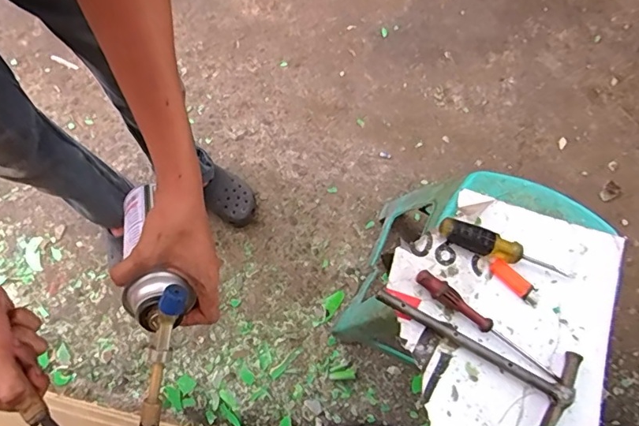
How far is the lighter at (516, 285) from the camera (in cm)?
63.6
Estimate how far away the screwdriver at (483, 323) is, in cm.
60.9
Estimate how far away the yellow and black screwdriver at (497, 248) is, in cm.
62.8
